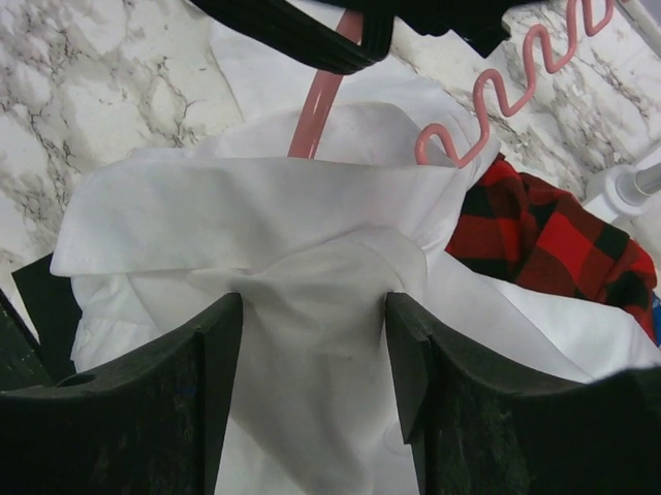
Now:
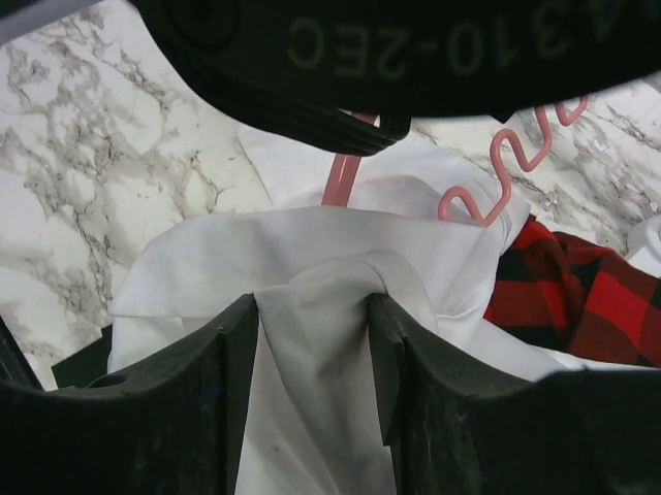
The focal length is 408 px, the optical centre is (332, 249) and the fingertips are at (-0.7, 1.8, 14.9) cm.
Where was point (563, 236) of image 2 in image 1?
[527, 177]
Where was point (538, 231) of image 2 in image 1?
[505, 170]
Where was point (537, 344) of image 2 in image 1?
[489, 275]
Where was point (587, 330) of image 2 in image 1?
[534, 264]
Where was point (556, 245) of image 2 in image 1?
[519, 185]
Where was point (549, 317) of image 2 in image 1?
[504, 250]
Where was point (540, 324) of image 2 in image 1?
[494, 257]
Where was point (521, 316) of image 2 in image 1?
[477, 248]
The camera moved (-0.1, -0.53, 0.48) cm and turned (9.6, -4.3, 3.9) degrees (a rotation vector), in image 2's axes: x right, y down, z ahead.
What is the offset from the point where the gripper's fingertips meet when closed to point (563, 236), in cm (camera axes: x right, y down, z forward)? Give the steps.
Match in image 1: (527, 177)
Lens distortion: small
Corrected for the turn = (527, 177) rotated by (-9.6, 4.3, -3.9) degrees = (559, 230)
Parallax in y = 230 − 236 = -6 px, too small to triangulate
Depth by eye ≈ 32.8 cm
Right of the camera ≈ 18.8 cm
Down from the camera ≈ -1.0 cm
From the fingertips = (right, down, depth) − fingertips = (18.8, -1.0, 32.8) − (-0.7, 1.8, 14.9) = (19.5, -2.8, 17.9) cm
Between the fingers? no
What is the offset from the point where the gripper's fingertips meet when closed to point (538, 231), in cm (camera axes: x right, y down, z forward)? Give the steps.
Match in image 1: (505, 170)
Lens distortion: small
Corrected for the turn = (505, 170) rotated by (-9.6, 4.3, -3.9) degrees = (535, 225)
Parallax in y = 225 − 231 = -6 px, too small to triangulate
Depth by eye ≈ 30.3 cm
Right of the camera = (x − centre x) × depth / focal length = (538 − 332) × 30.3 / 408 = 15.3 cm
Down from the camera = (y − centre y) × depth / focal length = (231 − 249) × 30.3 / 408 = -1.3 cm
From the fingertips = (right, down, depth) − fingertips = (15.3, -1.3, 30.3) − (-0.7, 1.8, 14.9) = (16.0, -3.1, 15.4) cm
Between the fingers? no
